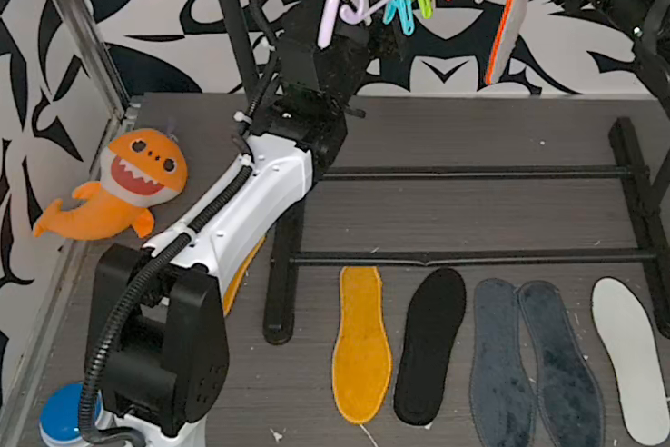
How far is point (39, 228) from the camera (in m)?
1.005
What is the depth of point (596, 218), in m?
1.085
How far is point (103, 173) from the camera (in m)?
1.034
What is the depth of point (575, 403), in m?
0.884
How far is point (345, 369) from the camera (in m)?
0.916
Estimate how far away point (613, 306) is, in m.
0.970
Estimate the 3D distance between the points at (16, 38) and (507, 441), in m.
0.860
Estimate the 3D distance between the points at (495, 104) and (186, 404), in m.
0.869
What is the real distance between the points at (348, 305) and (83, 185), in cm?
44.0
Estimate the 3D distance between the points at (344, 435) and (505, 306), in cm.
28.0
